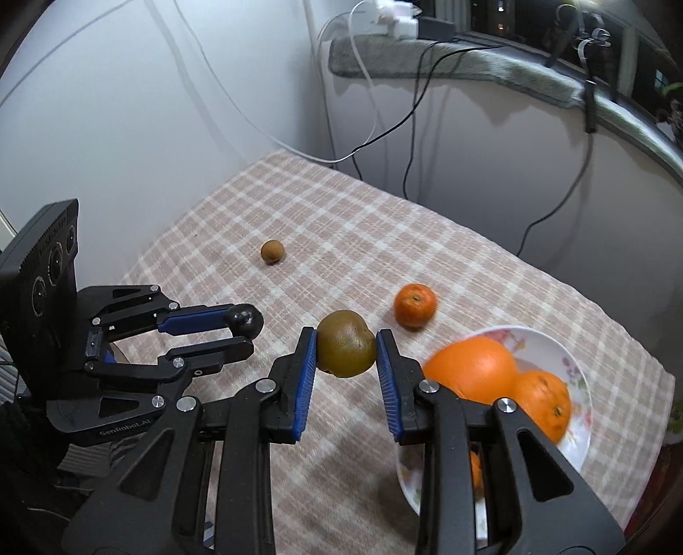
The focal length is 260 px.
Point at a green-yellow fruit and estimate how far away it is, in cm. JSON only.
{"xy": [347, 351], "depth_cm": 11.0}
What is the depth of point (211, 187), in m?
0.406
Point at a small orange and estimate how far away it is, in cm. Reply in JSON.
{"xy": [416, 301], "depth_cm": 21.3}
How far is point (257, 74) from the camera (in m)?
0.346
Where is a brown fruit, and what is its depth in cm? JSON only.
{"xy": [271, 251], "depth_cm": 28.4}
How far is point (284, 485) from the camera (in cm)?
15.5
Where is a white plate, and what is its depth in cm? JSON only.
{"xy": [534, 349], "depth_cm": 17.3}
